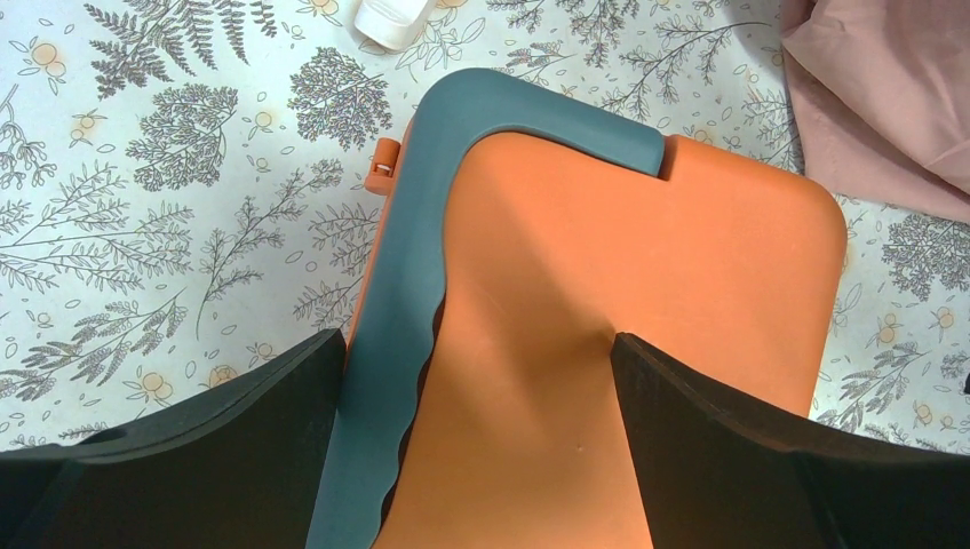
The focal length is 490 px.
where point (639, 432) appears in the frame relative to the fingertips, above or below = below
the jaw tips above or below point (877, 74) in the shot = below
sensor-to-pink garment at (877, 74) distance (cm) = 28.5
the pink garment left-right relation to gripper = right
